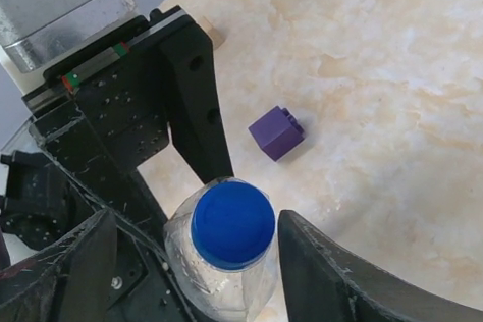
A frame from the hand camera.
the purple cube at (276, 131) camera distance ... 42.7 centimeters.
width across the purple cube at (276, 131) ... 4.5 centimeters.
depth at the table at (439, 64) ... 39.6 centimeters.
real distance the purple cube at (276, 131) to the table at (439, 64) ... 15.8 centimeters.
